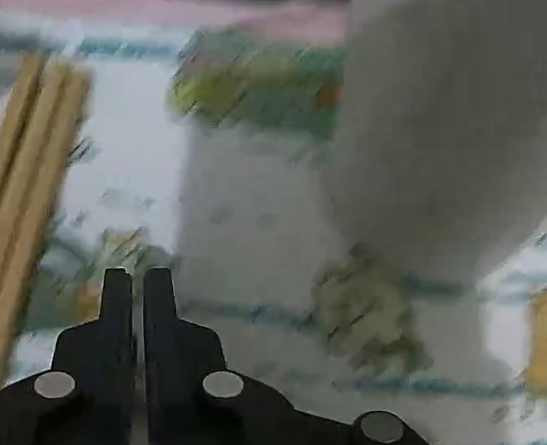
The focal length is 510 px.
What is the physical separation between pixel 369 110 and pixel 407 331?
6.9cm

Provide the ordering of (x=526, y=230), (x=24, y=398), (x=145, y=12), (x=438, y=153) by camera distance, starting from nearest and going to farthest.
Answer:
1. (x=24, y=398)
2. (x=438, y=153)
3. (x=526, y=230)
4. (x=145, y=12)

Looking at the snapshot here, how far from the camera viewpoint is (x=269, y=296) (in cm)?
14.7

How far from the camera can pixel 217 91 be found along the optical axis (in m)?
0.175

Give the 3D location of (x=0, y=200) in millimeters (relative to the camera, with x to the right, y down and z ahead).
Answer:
(-88, -6, 149)

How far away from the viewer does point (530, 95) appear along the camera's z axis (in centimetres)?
7.4

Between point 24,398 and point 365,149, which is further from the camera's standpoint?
point 365,149

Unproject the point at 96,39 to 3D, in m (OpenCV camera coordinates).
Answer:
(-0.067, -0.071, 0.179)

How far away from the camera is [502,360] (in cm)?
14.3

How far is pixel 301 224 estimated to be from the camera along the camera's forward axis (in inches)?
6.21

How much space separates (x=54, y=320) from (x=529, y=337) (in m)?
0.147

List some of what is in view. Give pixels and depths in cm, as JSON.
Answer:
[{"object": "grey steel-rimmed holder cup", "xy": [493, 91], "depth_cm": 7.8}]

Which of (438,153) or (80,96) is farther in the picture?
(80,96)

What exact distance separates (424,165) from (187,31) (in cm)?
11.8

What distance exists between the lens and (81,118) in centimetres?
16.7

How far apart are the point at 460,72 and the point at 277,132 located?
97 millimetres

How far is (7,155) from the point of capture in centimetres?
15.4

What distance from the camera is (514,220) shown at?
0.367 ft
